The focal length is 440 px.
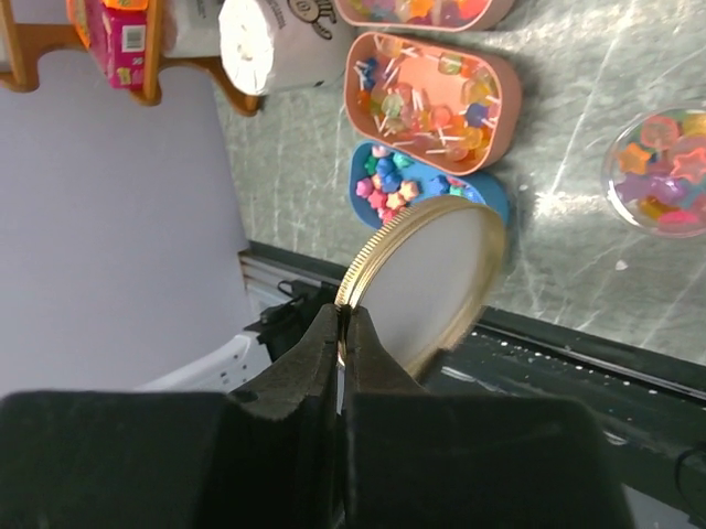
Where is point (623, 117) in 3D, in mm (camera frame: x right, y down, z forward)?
(198, -109, 324)

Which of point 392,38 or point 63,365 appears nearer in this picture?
point 392,38

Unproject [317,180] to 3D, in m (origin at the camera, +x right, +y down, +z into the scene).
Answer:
(-0.064, -0.119, 0.633)

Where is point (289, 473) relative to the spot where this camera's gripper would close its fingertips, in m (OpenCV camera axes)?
(-0.004, 0.010, -0.091)

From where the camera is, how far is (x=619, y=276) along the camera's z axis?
1.194ft

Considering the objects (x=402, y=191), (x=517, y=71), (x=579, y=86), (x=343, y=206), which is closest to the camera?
(x=579, y=86)

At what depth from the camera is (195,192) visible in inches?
32.22

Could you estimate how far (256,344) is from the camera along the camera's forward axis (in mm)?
577

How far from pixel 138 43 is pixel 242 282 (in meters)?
0.505

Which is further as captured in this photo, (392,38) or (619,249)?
(392,38)

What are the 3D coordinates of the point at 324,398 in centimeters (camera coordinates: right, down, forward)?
(-0.7, 2.5, 7.8)

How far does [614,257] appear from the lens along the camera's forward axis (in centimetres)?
36.2

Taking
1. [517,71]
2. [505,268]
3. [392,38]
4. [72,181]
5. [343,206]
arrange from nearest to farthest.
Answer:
[517,71]
[392,38]
[505,268]
[343,206]
[72,181]

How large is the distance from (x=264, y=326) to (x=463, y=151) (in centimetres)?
35.8

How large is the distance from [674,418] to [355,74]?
1.451 feet

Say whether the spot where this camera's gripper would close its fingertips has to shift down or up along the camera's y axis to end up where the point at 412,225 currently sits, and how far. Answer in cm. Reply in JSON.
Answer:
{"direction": "up", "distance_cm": 3.0}

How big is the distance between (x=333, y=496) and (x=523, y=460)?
0.081 metres

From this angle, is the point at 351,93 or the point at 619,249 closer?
the point at 619,249

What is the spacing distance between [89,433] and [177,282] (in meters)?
0.860

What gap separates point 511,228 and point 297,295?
0.435 m

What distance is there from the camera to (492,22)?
35.6cm

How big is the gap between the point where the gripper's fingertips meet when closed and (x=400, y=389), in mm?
71

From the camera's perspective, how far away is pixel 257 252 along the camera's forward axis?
2.834ft

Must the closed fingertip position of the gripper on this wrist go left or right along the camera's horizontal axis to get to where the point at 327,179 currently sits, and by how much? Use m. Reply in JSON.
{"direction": "left", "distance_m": 0.043}

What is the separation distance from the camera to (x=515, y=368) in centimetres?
47.5

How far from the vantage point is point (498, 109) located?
1.215ft

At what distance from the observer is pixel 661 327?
353 mm
